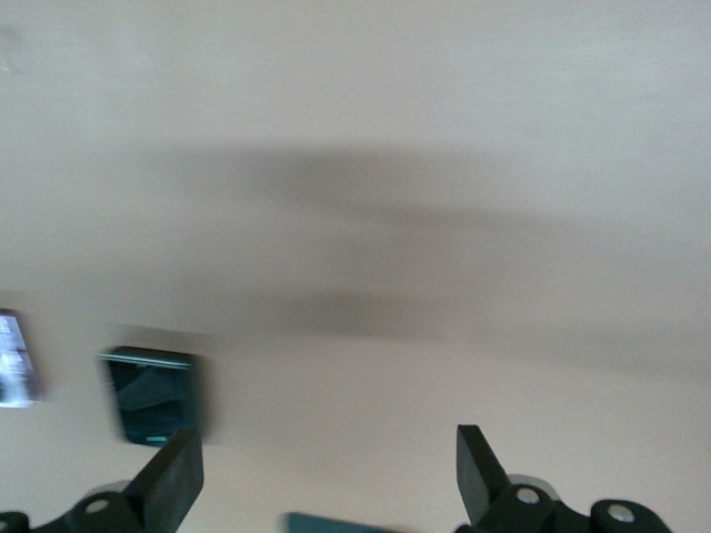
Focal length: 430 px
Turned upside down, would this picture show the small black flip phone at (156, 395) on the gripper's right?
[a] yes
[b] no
[a] yes
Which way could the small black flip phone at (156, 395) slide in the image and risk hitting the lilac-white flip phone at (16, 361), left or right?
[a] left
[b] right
[a] left
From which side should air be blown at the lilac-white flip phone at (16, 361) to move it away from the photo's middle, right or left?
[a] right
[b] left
[a] right
